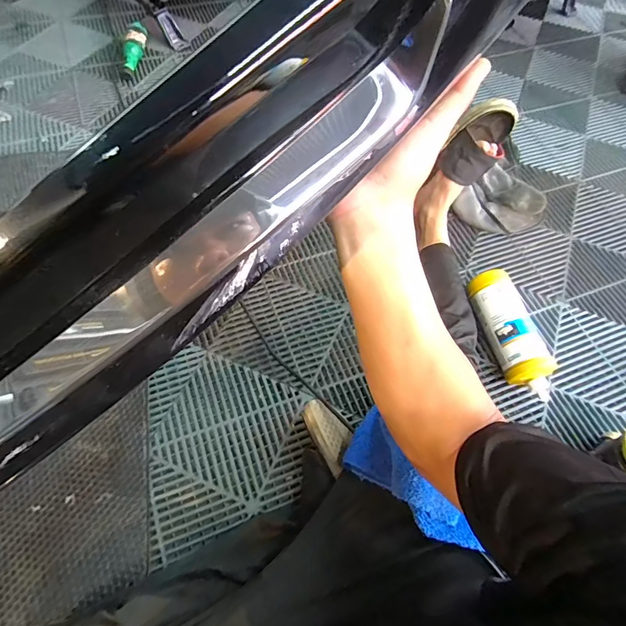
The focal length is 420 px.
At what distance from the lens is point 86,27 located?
127.1cm

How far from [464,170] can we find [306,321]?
42.7cm

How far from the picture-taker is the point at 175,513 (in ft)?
2.069

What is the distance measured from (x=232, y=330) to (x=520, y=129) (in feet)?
3.070

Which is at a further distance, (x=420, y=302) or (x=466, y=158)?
(x=466, y=158)

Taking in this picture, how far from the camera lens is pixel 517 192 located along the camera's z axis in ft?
3.104

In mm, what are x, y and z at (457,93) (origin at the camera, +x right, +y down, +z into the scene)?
(99, -151, 288)

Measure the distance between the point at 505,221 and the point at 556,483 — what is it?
0.781 metres

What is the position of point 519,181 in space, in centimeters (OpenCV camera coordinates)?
(49.0, -31.3, 99.2)

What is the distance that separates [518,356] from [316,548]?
451 millimetres

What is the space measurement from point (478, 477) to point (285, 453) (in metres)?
0.414

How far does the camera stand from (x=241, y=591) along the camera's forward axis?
479mm

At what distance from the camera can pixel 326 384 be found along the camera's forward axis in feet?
2.433

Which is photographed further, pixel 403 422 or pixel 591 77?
pixel 591 77

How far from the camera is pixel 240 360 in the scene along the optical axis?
2.485ft

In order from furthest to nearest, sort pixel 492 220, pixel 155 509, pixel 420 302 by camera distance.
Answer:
pixel 492 220 → pixel 155 509 → pixel 420 302

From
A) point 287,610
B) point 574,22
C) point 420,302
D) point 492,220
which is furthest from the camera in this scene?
point 574,22

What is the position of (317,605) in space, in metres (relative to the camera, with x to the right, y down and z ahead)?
(0.005, 0.322, 0.461)

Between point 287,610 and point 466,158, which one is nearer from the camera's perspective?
point 287,610

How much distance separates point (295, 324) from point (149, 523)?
40.1 centimetres

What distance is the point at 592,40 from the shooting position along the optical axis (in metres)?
1.345

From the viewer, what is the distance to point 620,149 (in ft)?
3.534

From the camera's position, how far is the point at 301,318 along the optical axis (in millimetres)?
813
